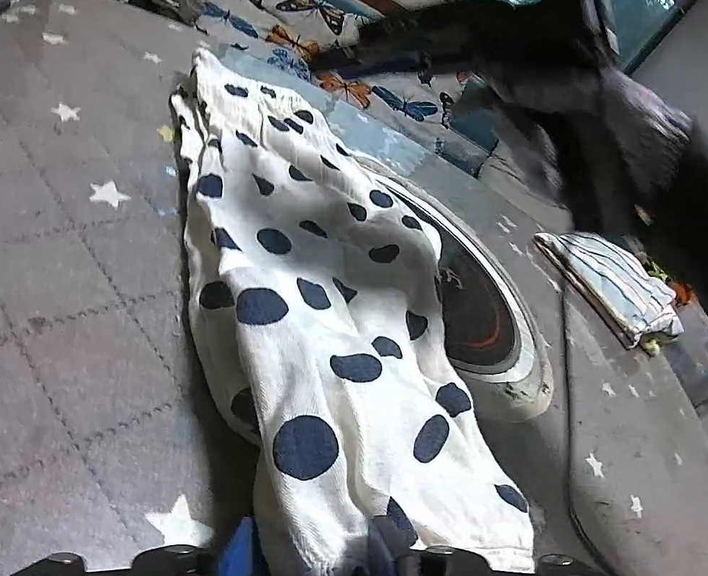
(1) Need depth of pixel (174,470) from the camera. Round it. Write numbers in words.
Solution: seventeen centimetres
(2) In this picture, how far from the camera is pixel (458,19)? Round it. Write numbers in words.
Solution: twenty-five centimetres
(3) pixel (219,443) or pixel (579,217) nearer to camera
Solution: pixel (219,443)
(4) Out of pixel (612,83) and pixel (447,247), which is closer in?
Solution: pixel (612,83)
(5) Can you tell how far pixel (598,316) is from the camera? Round it. Write numbers in words.
Solution: sixty-six centimetres
